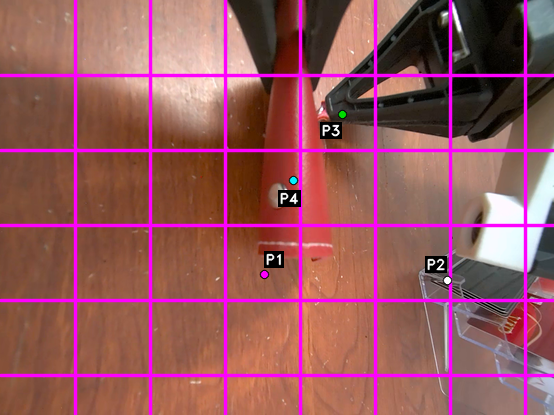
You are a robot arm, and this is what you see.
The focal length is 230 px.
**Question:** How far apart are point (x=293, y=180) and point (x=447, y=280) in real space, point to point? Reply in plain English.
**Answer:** Roughly 190 mm in a straight line.

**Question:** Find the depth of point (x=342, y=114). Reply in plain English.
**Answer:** Point (x=342, y=114) sits about 141 mm away.

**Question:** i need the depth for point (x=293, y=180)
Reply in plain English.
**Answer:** Somewhere near 64 mm.

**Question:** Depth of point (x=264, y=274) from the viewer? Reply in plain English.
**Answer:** It's roughly 129 mm from the lens.

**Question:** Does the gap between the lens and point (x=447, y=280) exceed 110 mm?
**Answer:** Yes.

